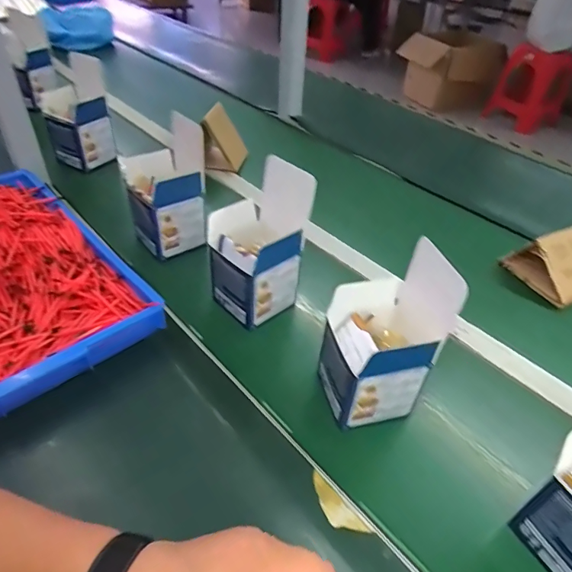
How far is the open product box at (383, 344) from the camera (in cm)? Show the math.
Edge pixels: (431, 241), (338, 424)
Physical span ~ 20.2 cm
Span in pixels = sqrt((431 - 338)**2 + (424 - 241)**2) = 205 px
Focal length ~ 440 px
Depth = focal length * physical span / span in pixels = 440 * 20.2 / 205 = 43.4 cm
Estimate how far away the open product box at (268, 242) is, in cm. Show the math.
Edge pixels: (277, 156), (245, 327)
Physical span ~ 21.6 cm
Span in pixels = sqrt((277 - 245)**2 + (327 - 156)**2) = 174 px
Depth = focal length * physical span / span in pixels = 440 * 21.6 / 174 = 54.6 cm
